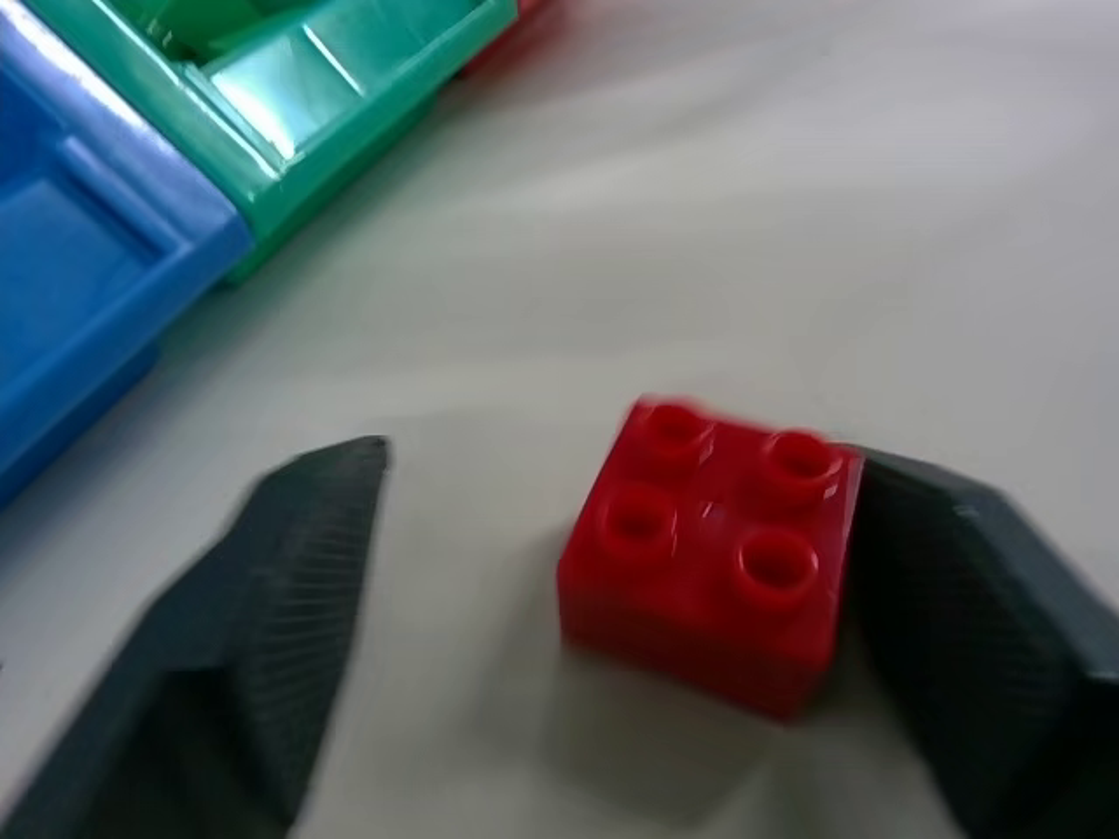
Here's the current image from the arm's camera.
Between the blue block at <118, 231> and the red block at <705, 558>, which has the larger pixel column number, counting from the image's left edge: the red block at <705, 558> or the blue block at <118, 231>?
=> the red block
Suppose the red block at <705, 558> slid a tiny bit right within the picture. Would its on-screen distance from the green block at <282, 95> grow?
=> yes
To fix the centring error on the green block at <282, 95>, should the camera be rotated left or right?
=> left
